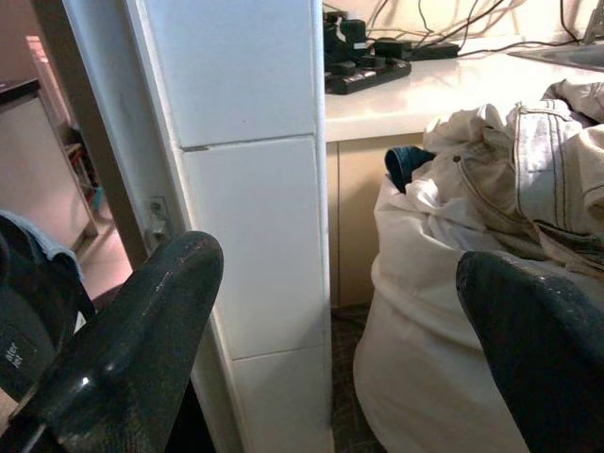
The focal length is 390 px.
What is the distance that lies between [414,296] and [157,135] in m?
0.276

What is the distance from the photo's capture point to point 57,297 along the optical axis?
0.247 m

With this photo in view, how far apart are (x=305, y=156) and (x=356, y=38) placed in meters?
0.640

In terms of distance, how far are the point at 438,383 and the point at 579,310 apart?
332mm

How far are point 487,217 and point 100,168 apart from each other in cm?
35.7

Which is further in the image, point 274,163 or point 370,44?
point 370,44

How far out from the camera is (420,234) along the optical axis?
36.1cm

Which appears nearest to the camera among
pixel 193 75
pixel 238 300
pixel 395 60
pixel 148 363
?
pixel 148 363

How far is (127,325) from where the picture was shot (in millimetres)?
61

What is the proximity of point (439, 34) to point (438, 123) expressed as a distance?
642mm

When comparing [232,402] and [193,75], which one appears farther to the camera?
[232,402]

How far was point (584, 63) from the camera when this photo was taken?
84.0cm

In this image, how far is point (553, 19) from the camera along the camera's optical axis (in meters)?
0.985

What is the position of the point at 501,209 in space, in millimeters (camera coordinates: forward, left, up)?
(351, -182, 18)

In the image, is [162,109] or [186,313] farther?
[162,109]

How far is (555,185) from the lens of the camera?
0.285 meters

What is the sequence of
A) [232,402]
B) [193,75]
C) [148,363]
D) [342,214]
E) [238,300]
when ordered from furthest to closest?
[342,214]
[232,402]
[238,300]
[193,75]
[148,363]

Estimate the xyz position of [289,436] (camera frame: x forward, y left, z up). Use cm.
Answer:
(56.0, 2.2, -30.4)

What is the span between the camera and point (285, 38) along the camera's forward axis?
0.938ft

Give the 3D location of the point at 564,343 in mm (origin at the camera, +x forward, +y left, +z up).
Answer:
(63, -43, -19)

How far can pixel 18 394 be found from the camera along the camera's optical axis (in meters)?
0.185

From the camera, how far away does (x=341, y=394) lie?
527 mm

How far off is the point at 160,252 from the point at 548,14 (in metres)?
1.249
